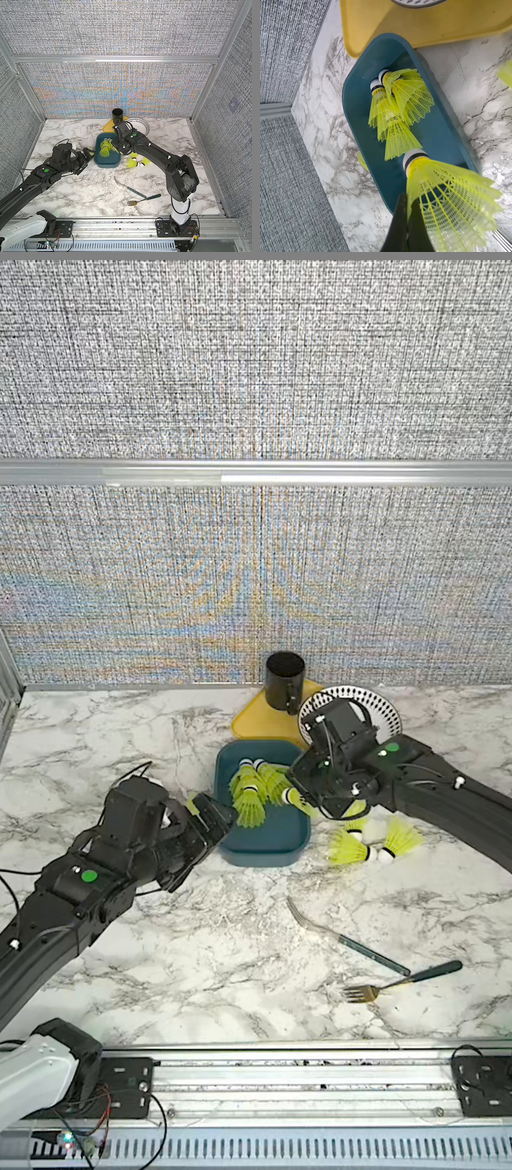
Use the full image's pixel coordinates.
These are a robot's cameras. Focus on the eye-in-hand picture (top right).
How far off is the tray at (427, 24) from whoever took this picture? 192 mm.
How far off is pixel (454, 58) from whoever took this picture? 179 mm.
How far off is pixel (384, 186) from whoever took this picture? 243 mm.
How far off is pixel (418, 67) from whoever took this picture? 147 mm.
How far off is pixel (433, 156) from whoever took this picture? 231 mm.
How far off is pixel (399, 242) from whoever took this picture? 61 mm.
